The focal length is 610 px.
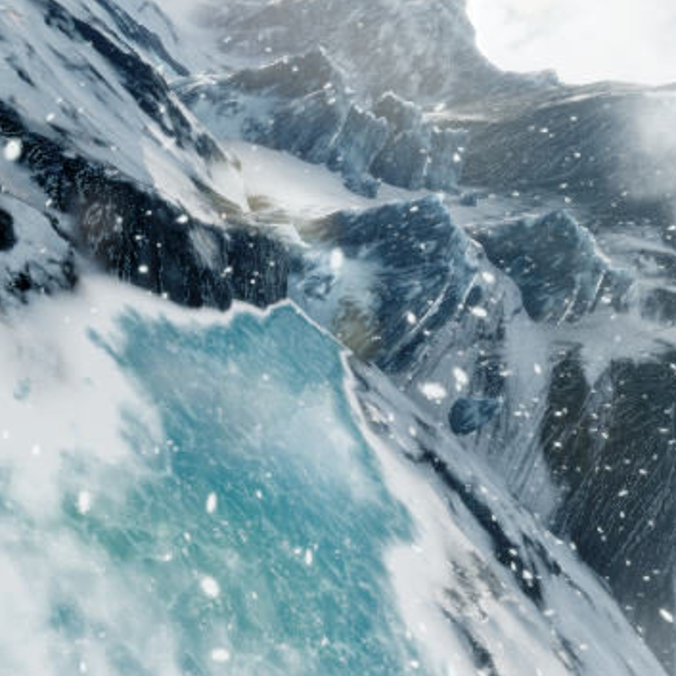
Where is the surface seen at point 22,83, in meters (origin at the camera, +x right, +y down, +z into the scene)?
(-6.59, -5.33, 11.56)

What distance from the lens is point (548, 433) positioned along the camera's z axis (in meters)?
27.1

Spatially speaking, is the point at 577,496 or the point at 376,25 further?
the point at 376,25

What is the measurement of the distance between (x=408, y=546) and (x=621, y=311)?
25419 mm

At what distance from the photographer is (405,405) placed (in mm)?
21125

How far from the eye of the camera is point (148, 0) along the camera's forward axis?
48040mm

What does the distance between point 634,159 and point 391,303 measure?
32.0 meters

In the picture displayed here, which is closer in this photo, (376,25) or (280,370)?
(280,370)

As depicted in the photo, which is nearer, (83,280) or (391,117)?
(83,280)

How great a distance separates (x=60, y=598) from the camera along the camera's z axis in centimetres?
525

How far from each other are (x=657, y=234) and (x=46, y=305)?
40.7 meters

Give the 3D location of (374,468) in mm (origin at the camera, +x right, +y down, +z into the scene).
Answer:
(740, 2971, 14928)

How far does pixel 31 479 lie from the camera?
575cm

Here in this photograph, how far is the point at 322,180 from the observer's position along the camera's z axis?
3205cm

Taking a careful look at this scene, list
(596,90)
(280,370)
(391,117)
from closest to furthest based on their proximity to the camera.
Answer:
(280,370), (391,117), (596,90)

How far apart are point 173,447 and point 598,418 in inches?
950

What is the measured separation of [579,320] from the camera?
31.5m

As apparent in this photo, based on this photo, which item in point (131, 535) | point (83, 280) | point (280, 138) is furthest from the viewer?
point (280, 138)

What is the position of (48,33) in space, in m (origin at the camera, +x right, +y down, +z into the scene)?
(-8.63, -9.13, 16.55)

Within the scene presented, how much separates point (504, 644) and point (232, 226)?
35.8ft

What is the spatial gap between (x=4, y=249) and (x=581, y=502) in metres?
25.2

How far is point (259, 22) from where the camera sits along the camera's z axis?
241ft

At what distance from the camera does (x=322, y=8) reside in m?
73.0
